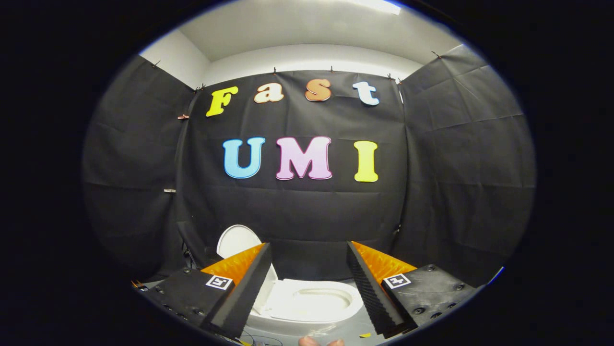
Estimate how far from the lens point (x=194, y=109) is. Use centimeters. About 100.3 centimeters from the camera.
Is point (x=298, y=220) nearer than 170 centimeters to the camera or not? Yes.
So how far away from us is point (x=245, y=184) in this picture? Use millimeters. 995 millimeters, roughly.
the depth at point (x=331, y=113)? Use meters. 1.018 meters.
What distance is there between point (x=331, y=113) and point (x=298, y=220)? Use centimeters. The distance is about 87.9 centimeters.
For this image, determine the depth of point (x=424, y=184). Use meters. Maybe 0.834 meters.
